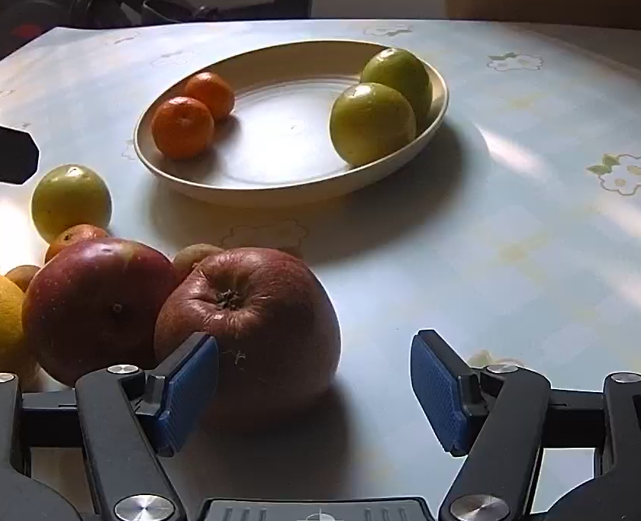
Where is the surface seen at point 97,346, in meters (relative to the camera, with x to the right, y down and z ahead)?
(-0.078, 0.032, 0.189)

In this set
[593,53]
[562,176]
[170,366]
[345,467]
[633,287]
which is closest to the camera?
[170,366]

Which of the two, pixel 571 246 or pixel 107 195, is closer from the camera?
pixel 571 246

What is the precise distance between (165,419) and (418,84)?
0.866ft

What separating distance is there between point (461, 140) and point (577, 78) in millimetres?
116

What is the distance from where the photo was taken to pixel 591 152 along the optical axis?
0.935 feet

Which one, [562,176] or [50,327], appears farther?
[562,176]

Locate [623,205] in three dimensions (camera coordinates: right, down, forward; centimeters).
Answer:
(14.8, -2.4, 25.0)

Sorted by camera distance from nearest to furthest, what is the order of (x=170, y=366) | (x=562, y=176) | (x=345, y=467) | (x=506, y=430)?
(x=506, y=430) → (x=170, y=366) → (x=345, y=467) → (x=562, y=176)

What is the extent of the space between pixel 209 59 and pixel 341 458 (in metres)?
0.41

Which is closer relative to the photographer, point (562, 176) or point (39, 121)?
point (562, 176)

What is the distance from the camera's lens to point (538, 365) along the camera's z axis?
196mm

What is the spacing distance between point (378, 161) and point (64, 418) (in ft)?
0.70

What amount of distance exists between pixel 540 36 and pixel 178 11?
693 mm

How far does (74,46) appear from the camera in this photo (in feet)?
1.93

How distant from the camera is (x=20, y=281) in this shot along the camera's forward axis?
0.24m

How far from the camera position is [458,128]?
0.33m

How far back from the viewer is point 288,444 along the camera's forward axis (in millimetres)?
188

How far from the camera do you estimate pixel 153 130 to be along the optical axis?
13.01 inches

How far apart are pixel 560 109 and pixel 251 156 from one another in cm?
19.5

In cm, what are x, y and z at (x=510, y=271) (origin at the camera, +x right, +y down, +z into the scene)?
(8.0, 0.6, 23.2)

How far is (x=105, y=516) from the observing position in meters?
0.06

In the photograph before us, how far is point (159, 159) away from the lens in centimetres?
33.2
